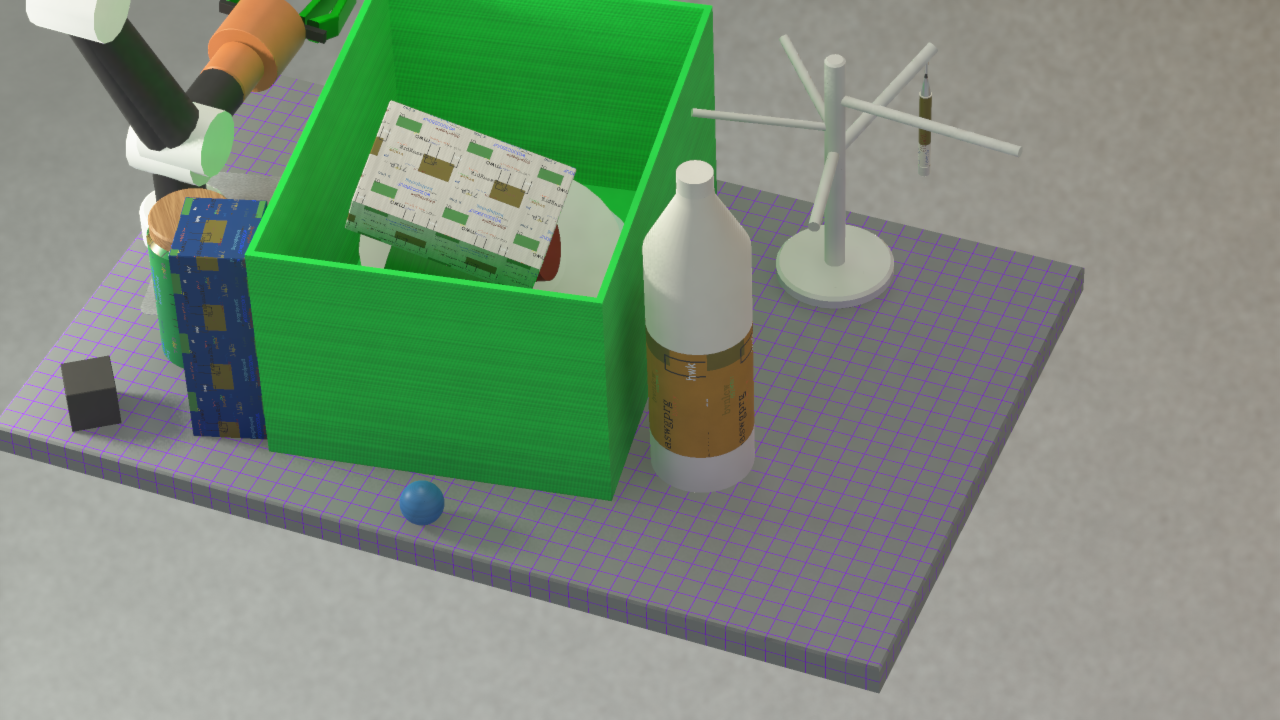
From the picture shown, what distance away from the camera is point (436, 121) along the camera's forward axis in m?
3.432

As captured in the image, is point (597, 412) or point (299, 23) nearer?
point (597, 412)

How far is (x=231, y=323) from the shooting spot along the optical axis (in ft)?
11.423

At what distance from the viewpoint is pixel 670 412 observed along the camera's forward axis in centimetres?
345.4

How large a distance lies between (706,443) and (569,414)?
118mm

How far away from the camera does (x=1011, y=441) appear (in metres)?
4.479

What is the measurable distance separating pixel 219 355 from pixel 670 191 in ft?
1.337

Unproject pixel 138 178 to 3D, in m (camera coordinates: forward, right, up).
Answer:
(4.853, -0.581, 0.210)

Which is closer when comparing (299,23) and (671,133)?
(671,133)

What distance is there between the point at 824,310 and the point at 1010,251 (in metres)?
0.183

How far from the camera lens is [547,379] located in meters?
3.423

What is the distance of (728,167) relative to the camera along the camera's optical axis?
483.5cm

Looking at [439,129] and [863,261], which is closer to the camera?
[439,129]

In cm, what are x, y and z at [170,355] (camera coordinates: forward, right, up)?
(363.1, -40.7, 0.4)

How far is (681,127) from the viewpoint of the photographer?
11.734ft

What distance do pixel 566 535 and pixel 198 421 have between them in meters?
0.340

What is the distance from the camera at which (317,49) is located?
5.024 metres
